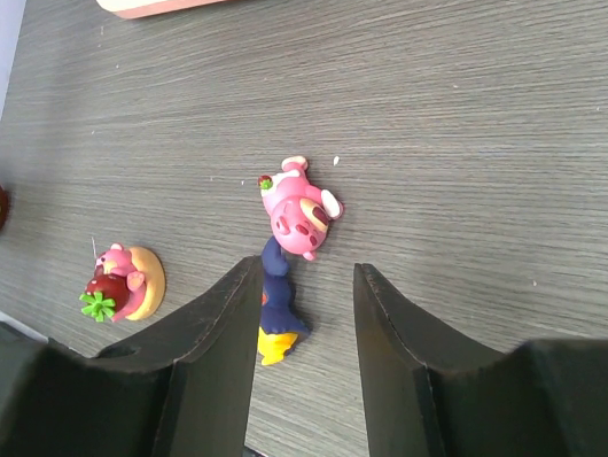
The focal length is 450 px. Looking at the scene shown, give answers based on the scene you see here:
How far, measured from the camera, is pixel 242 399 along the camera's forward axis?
0.377 ft

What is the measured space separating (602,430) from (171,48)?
44.0 centimetres

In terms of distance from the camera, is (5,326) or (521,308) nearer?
(521,308)

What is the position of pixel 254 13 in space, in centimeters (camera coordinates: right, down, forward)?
(-3.9, -16.8, 34.7)

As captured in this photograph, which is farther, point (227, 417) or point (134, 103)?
point (134, 103)

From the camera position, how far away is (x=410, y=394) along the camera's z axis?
0.217 ft

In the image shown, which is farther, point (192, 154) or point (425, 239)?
point (192, 154)

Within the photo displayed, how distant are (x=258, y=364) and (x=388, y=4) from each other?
243 mm

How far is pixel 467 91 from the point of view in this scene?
0.235m

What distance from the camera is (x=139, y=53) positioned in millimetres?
440

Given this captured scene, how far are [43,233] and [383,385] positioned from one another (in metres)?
0.521

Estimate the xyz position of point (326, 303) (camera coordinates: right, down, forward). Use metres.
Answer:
(0.014, 0.045, 0.270)

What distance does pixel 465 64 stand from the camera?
0.781 ft

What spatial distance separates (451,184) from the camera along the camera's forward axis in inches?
9.21

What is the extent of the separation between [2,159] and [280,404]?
555 mm

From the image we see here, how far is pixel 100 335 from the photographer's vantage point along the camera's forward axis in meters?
0.410

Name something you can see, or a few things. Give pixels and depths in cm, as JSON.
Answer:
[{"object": "round pink toy", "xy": [123, 280], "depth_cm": 34.1}, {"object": "navy-and-yellow toy", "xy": [278, 308], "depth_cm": 26.2}]

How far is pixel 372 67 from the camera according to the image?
27.4cm
